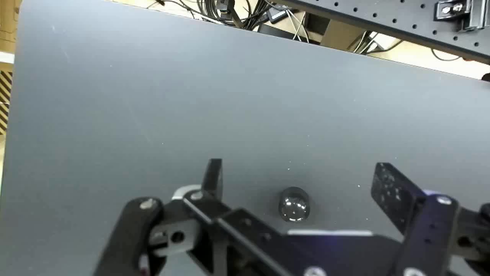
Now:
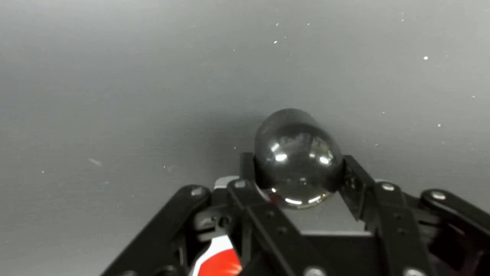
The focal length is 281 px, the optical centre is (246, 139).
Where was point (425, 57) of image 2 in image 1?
[358, 185]
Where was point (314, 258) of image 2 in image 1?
on the gripper
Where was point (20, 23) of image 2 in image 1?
[180, 146]
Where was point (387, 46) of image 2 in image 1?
[340, 178]
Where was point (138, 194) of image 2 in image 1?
hidden
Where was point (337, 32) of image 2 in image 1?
[317, 168]
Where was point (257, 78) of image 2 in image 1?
[278, 183]
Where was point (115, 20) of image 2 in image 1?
[219, 151]
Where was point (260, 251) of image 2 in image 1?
on the gripper
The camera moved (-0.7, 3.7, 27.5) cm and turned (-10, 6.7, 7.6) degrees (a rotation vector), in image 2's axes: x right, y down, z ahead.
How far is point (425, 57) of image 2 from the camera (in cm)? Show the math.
Same point in image 1: (358, 185)
Lens distortion: small
With the camera's turn undone = (358, 185) rotated by (10, -6.7, -7.6) degrees = (322, 122)
Shift in x = 322 − 425 = -103 px
Pixels from centre = 322 − 246 = 76 px
Depth = (focal length × move right − pixels from centre × move ahead) ÷ shift = (281 × (-0.7) − 76 × 27.5) ÷ (-103) = (-196.7 − 2090) ÷ (-103) = -2286.7 ÷ (-103) = 22.2 cm
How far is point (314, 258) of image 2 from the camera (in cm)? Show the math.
Same point in image 1: it moves with the camera, so can't triangulate
Estimated depth ≈ 7.4 cm
